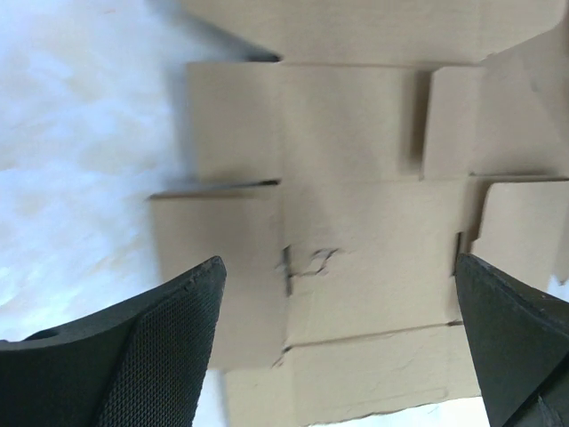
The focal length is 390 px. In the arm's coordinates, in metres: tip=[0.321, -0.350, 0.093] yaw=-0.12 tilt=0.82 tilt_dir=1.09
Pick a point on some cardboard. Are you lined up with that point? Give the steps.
Cardboard: at (353, 31)
Where the gripper would land if lowered straight down: (298, 234)
Gap right in the picture ≈ 0.021 m
Gap up in the picture ≈ 0.102 m
Picture right, in the arm's axes = (cos(yaw), sin(yaw)) = (cos(-0.12), sin(-0.12)) = (0.993, -0.120)
Picture up, in the arm's axes = (-sin(yaw), cos(yaw)) = (0.120, 0.993)
Move = gap right × picture right + gap up × picture up = 0.021 × (0.993, -0.120) + 0.102 × (0.120, 0.993) = (0.033, 0.099) m
Goal = tip + move = (0.321, -0.350) + (0.033, 0.099) = (0.354, -0.251) m
Distance to move = √(0.033² + 0.099²) = 0.104 m
Lined up (within 0.02 m)? 0.104 ≥ 0.02, so no
